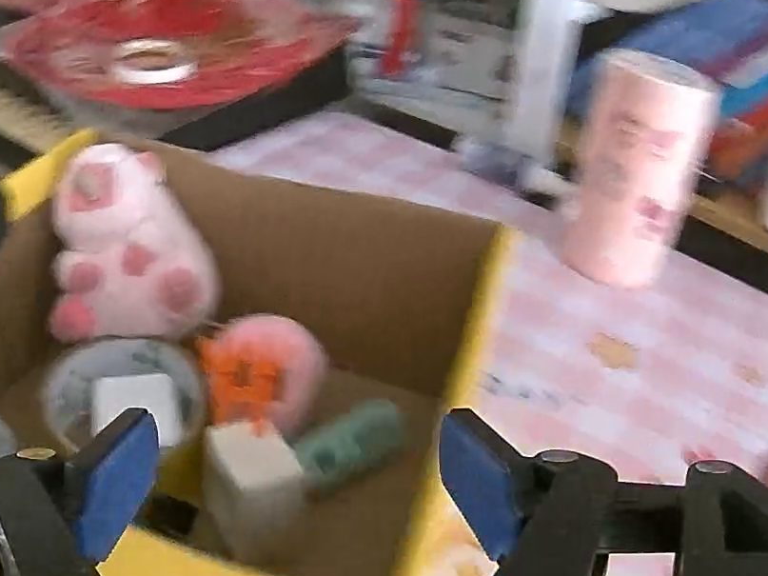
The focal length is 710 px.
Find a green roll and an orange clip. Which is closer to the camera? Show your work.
Green roll: pixel (353, 440), depth ≈ 34.8 cm
Orange clip: pixel (263, 359), depth ≈ 31.1 cm
Comparison: 31.1 < 34.8
Answer: orange clip
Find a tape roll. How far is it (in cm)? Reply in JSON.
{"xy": [120, 364], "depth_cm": 35.6}
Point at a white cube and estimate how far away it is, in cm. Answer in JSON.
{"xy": [253, 473], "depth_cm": 27.8}
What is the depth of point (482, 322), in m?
0.273
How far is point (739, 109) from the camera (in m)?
0.557
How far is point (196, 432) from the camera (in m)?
0.322
